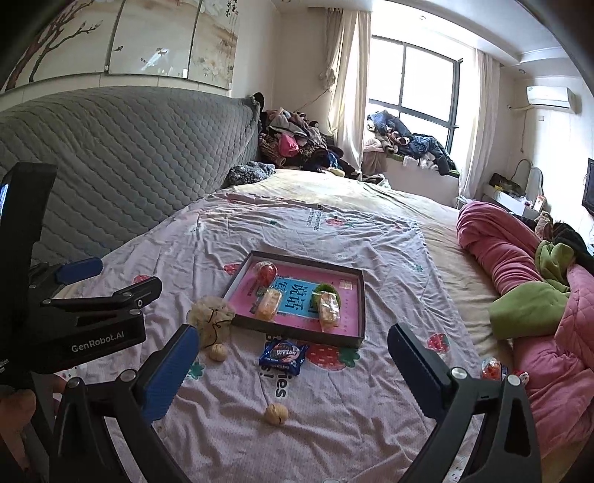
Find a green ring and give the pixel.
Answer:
(329, 288)

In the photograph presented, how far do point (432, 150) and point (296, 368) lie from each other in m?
3.043

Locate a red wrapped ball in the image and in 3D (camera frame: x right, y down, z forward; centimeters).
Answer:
(266, 272), at (-6.6, 2.9, 52.3)

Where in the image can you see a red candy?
(490,368)

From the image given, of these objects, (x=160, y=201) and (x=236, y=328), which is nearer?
(x=236, y=328)

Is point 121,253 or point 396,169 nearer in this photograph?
point 121,253

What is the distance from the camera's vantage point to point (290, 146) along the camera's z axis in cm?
169.3

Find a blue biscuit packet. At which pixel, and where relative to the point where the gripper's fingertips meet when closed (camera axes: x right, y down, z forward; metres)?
[283,352], offset (-0.022, 0.126, 0.250)

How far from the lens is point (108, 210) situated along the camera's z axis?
0.562 m

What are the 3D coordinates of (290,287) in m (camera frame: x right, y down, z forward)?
(-0.011, 0.067, 0.551)

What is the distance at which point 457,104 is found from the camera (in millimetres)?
2192

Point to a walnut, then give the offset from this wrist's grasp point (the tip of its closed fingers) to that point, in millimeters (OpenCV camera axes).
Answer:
(218,352), offset (-134, 123, 227)

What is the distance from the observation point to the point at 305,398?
31.5 cm

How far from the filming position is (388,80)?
93.28 inches

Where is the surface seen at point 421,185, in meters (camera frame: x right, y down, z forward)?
(1.617, -0.949, 2.473)

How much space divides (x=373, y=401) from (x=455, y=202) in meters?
2.955

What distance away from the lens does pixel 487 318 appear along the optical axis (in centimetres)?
47.9

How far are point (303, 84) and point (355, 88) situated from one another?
61.9 centimetres

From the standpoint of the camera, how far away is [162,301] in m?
0.453

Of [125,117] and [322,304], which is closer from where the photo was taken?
[322,304]

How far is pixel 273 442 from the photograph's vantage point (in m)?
0.242

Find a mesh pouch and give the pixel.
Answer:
(212,316)

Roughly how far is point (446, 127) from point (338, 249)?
344.7cm
